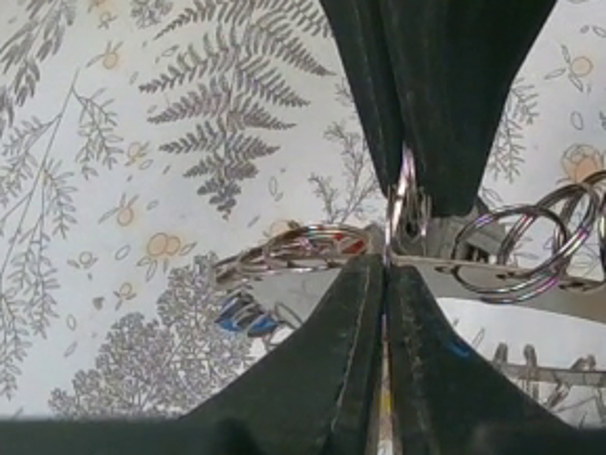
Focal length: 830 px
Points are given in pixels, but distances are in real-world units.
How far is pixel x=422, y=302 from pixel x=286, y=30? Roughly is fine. ~30 cm.
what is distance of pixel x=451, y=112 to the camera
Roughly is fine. ~14 cm.
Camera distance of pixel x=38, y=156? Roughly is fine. ~43 cm.
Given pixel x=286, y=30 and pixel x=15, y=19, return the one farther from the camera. Pixel x=15, y=19.
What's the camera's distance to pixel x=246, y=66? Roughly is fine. ~40 cm.
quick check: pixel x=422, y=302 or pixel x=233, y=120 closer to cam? Pixel x=422, y=302.
